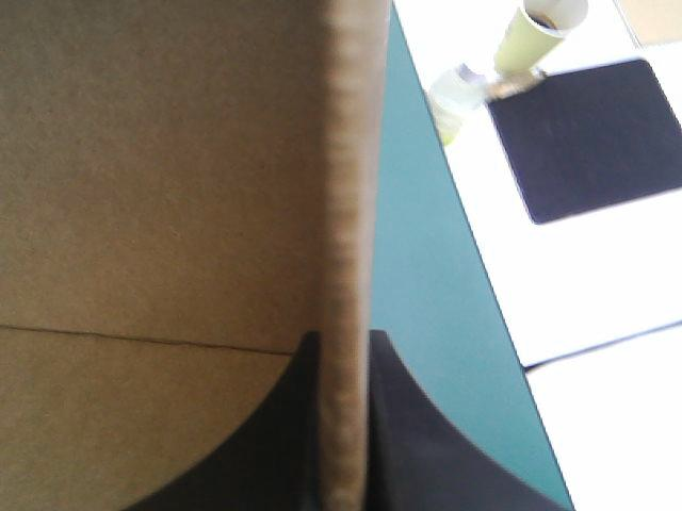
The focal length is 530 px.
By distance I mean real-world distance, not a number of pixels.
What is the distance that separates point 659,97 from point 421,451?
0.526 meters

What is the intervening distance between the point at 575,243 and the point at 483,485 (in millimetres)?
413

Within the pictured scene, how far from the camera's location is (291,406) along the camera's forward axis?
0.086 meters

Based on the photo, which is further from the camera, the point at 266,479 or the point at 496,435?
the point at 496,435

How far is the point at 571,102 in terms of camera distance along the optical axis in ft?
1.570

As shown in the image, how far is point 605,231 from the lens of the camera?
1.451 ft

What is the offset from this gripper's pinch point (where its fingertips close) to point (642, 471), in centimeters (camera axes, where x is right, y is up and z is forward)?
(21.8, -14.3, 26.2)

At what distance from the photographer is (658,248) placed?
17.36 inches

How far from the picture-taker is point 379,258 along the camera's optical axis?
41.4 cm

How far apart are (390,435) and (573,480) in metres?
0.372

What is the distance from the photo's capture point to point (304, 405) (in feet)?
0.283

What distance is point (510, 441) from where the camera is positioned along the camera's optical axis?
15.04 inches

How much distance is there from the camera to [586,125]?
1.551ft

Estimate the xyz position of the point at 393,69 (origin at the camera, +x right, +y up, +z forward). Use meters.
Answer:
(0.048, 0.142, 0.467)

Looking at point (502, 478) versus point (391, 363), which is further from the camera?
point (391, 363)

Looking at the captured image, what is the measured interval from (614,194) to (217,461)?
0.462 m

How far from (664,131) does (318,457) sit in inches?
20.30

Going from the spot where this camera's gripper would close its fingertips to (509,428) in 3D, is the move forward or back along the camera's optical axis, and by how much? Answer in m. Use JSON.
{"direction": "forward", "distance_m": 0.262}

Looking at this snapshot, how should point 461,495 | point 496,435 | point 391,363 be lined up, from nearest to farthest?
1. point 461,495
2. point 391,363
3. point 496,435

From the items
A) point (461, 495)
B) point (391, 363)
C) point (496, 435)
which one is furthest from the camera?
point (496, 435)

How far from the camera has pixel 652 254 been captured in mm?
439

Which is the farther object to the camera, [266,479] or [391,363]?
[391,363]

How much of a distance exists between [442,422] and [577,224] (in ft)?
1.327

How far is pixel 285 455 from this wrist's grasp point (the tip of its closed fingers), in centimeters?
5.1

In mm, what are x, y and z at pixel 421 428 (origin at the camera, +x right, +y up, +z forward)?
(12, -30, 80)

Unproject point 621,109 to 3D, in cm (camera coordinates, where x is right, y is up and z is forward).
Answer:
(25.6, 11.0, 48.1)
